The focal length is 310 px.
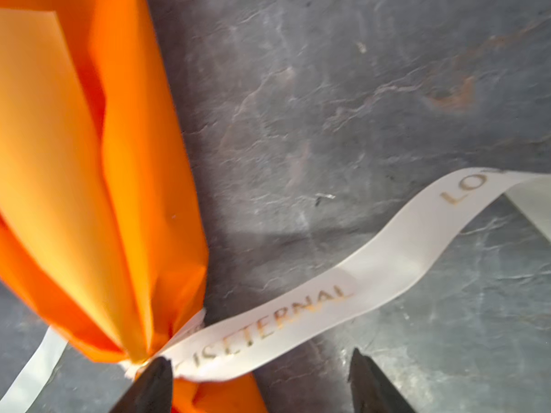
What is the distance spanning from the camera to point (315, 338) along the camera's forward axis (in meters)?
0.177

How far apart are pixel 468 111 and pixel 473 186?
0.034 metres

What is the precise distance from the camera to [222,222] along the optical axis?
0.193 metres

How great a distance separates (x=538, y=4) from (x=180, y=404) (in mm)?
222

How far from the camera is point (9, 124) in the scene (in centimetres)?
13.3

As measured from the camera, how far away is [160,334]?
16.0 centimetres

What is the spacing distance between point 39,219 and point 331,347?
16.0cm

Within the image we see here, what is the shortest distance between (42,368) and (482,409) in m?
0.353

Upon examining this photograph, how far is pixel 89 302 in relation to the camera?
0.145 meters

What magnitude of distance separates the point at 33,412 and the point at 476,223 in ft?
1.357

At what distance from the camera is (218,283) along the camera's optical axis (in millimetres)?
199

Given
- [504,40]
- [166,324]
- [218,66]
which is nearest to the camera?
[504,40]

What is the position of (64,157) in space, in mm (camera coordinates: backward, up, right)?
(-141, 22, -100)

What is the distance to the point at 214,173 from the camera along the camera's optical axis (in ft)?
0.631

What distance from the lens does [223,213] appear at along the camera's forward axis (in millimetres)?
193

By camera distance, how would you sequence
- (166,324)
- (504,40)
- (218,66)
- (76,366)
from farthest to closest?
(76,366) → (218,66) → (166,324) → (504,40)

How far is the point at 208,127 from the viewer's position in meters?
0.191

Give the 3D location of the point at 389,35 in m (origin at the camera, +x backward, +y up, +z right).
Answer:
(-0.148, 0.076, 0.054)

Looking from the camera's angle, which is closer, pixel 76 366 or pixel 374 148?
pixel 374 148

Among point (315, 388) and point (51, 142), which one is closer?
point (51, 142)

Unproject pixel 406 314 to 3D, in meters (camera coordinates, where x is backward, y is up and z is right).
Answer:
(-0.158, -0.050, 0.064)

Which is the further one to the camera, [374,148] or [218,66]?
[218,66]
